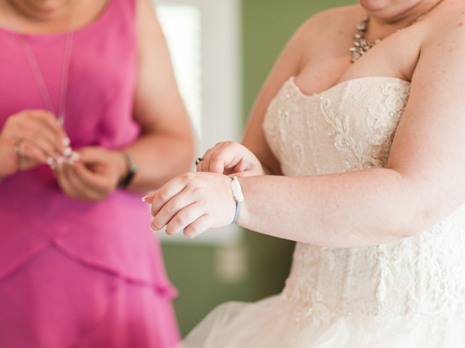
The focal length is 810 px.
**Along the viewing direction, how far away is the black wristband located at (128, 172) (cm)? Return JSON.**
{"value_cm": 149.1}

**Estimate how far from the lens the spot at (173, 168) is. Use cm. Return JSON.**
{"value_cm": 154.9}

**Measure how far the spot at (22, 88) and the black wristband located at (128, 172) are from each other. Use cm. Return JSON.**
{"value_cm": 24.2}

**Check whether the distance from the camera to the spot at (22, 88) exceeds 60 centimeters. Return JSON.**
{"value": true}

